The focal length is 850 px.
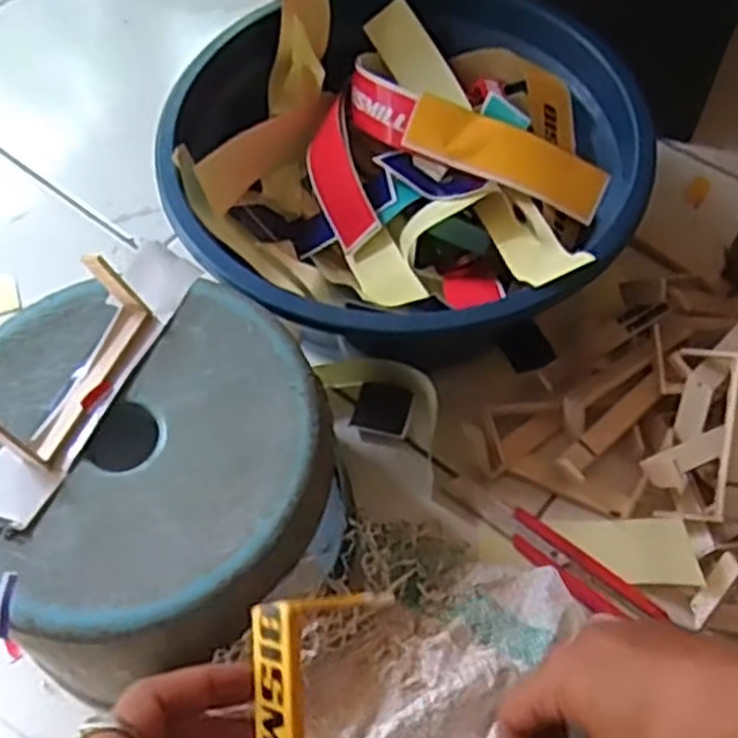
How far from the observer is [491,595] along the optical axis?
20.84 inches

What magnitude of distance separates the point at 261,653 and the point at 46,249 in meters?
0.54

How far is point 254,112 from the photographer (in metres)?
0.70

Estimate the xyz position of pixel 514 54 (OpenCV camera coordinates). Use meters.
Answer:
(0.117, -0.254, 0.687)

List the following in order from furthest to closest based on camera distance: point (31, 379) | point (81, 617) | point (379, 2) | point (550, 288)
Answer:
point (379, 2)
point (550, 288)
point (31, 379)
point (81, 617)

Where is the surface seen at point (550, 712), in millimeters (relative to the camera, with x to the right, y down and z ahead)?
(78, 148, 363)

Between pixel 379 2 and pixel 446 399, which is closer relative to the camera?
pixel 446 399

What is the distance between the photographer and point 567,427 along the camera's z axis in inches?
24.59

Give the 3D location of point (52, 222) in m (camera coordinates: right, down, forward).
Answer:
(-0.285, -0.132, 0.761)

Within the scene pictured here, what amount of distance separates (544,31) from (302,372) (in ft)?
1.17

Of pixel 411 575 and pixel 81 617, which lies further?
pixel 411 575

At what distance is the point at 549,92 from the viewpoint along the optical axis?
2.140ft

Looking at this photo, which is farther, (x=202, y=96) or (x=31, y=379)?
(x=202, y=96)

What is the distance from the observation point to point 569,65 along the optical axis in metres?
0.65

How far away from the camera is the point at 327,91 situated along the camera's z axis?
707 mm

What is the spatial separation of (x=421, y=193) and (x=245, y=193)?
0.477 ft

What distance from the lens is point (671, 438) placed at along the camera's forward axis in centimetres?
59.5

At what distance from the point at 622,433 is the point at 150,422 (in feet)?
1.11

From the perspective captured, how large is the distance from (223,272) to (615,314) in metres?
0.30

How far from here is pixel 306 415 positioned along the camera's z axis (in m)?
0.47

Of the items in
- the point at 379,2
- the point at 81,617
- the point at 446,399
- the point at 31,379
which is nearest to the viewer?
the point at 81,617

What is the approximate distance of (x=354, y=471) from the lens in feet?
2.08

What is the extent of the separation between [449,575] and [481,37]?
17.08 inches
